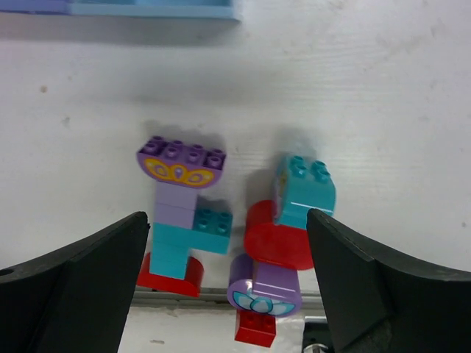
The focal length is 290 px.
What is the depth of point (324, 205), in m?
0.188
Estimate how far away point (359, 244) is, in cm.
9.4
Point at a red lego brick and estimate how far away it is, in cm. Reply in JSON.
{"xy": [255, 329], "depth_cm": 23.9}
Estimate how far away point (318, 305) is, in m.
0.308
